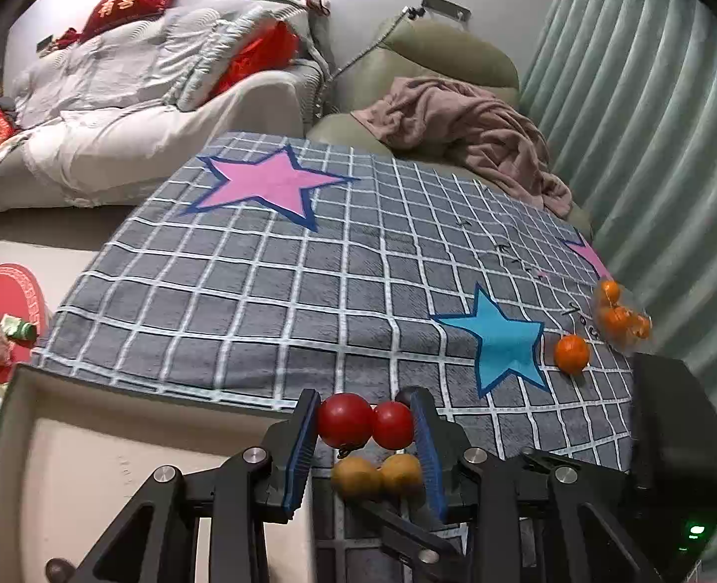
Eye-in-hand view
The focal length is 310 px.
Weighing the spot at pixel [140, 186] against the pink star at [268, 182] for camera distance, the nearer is the pink star at [268, 182].
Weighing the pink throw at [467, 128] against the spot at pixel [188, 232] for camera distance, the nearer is the spot at pixel [188, 232].
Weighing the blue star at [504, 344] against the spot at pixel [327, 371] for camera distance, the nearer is the spot at pixel [327, 371].
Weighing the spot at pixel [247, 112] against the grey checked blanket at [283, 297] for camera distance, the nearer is the grey checked blanket at [283, 297].
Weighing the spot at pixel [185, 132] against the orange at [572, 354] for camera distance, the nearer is the orange at [572, 354].
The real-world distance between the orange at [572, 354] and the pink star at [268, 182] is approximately 397 mm.
